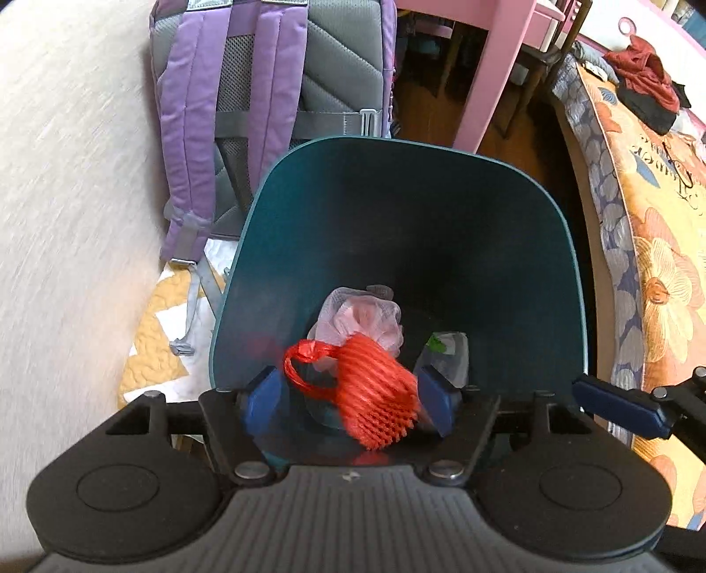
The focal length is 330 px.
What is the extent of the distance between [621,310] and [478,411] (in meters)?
0.80

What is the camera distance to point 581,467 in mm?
49

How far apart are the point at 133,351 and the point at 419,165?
468 mm

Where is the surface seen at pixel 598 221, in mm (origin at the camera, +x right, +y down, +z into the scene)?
(720, -207, 733)

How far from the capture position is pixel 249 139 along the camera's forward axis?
33.9cm

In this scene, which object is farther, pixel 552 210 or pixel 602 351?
pixel 602 351

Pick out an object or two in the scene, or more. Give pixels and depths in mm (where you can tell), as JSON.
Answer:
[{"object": "quilted mat", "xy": [150, 352], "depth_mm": 426}, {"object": "flowered bedspread", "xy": [652, 247]}, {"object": "dark teal bin", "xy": [265, 212], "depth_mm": 211}, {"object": "pink desk leg", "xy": [490, 75], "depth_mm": 452}, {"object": "red mesh net", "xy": [370, 392]}, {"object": "pink mesh puff", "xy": [357, 321]}]

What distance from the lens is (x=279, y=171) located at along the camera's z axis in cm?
21.4

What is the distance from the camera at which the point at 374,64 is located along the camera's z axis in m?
0.28

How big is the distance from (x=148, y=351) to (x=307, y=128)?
0.38m

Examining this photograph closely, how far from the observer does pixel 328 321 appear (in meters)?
0.38

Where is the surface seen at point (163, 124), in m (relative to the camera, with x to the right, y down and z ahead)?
(-0.204, -0.186, 0.287)

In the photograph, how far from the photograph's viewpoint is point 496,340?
0.29 metres

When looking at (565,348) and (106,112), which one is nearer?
(565,348)

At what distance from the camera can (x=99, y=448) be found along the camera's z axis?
5.5cm

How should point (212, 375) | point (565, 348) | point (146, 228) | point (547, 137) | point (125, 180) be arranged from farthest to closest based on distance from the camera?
point (547, 137), point (146, 228), point (125, 180), point (565, 348), point (212, 375)

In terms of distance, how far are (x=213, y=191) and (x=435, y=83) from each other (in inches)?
50.35

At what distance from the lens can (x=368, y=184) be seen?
26.7 centimetres
